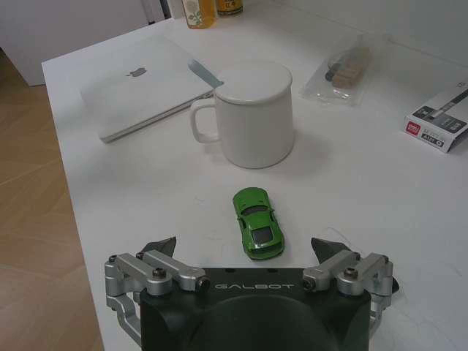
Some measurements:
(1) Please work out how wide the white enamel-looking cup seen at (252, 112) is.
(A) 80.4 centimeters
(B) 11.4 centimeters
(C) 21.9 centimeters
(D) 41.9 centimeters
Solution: B
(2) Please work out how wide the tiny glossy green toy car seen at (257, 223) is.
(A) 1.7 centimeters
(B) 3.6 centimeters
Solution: B
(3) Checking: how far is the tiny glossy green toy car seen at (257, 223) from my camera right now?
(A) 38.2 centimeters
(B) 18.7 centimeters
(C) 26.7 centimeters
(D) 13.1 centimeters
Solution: C
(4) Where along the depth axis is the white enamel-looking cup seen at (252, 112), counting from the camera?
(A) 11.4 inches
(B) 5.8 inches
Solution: A
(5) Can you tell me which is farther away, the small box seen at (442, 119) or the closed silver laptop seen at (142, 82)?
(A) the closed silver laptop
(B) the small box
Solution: A
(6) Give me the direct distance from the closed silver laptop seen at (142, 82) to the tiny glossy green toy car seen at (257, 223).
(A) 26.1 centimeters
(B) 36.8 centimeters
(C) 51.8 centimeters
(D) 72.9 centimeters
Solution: B
